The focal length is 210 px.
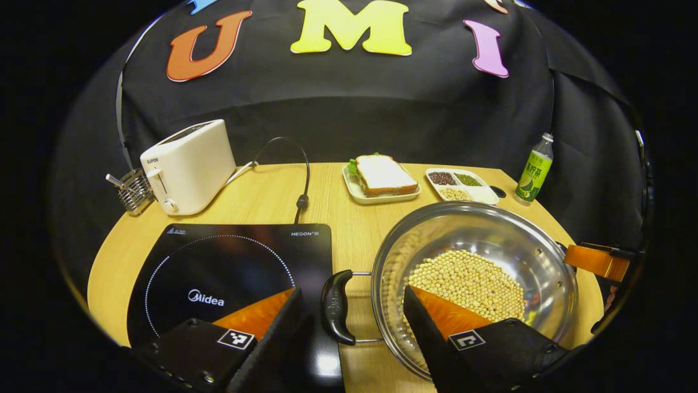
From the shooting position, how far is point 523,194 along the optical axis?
1.095 ft

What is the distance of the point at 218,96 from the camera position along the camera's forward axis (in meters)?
0.443

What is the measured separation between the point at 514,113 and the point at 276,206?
31.23 inches

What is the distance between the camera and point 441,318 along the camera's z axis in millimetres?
89

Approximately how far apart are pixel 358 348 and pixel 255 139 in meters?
0.610

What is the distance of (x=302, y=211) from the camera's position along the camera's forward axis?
336 millimetres

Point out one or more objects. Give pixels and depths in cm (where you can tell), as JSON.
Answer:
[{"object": "wire basket", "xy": [132, 190]}, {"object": "black induction cooktop", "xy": [228, 272], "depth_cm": 17.3}, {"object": "plate", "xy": [362, 199], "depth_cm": 34.6}, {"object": "green bottle", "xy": [535, 171]}, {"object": "white toaster", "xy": [189, 164], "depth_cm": 27.9}, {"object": "steel pot", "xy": [462, 228], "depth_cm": 23.4}]

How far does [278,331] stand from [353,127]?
0.563m

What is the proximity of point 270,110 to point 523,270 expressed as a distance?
2.247ft

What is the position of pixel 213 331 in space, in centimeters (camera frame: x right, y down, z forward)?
(-7.0, 7.5, 6.1)

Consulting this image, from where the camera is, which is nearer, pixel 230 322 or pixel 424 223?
pixel 230 322

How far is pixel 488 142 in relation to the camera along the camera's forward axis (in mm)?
524

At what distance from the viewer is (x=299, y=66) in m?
0.448

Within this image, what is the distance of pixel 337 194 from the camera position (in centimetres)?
37.7

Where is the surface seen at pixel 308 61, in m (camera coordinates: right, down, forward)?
(-0.118, -0.431, 0.440)

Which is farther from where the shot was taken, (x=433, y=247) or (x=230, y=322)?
(x=433, y=247)

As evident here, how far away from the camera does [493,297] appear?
0.164 m

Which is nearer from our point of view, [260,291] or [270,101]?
[260,291]
